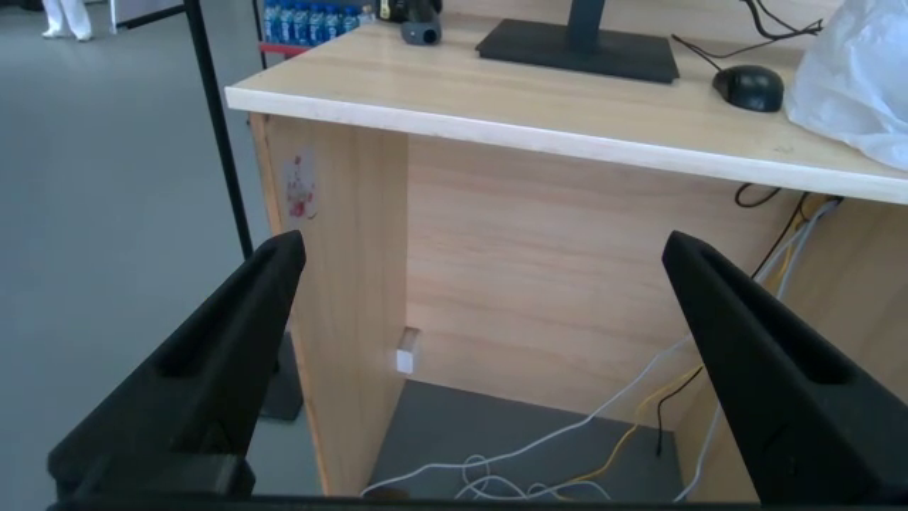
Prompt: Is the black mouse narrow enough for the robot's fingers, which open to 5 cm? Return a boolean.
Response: false

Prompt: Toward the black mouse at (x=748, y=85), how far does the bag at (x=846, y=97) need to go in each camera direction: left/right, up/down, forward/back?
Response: left 3.4 cm; up 3.7 cm; forward 7.1 cm

